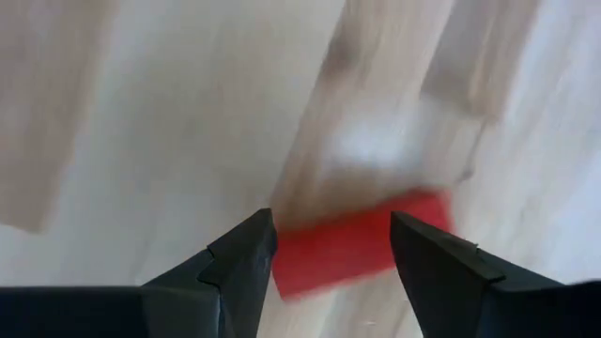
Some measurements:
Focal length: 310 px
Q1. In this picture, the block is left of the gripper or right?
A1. Right

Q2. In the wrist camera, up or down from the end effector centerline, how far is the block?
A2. Down by 17 millimeters

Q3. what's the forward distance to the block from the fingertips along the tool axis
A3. 14 millimeters

